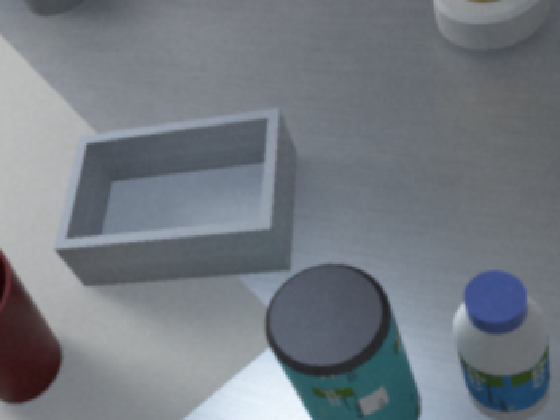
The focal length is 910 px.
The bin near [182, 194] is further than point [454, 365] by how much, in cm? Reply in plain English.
Behind point [454, 365], at a greater camera distance, sits the bin near [182, 194], by 12.9 cm.
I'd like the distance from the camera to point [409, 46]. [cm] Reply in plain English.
Point [409, 46] has a depth from the camera of 73.7 cm.
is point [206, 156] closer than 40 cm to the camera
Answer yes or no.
no
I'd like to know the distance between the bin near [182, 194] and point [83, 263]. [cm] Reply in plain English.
The distance separating the bin near [182, 194] and point [83, 263] is roughly 9.9 cm.
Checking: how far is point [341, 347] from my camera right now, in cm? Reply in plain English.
The depth of point [341, 347] is 46.3 cm.
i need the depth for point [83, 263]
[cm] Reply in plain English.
Relative to the camera, point [83, 263] sits at a depth of 65.2 cm.
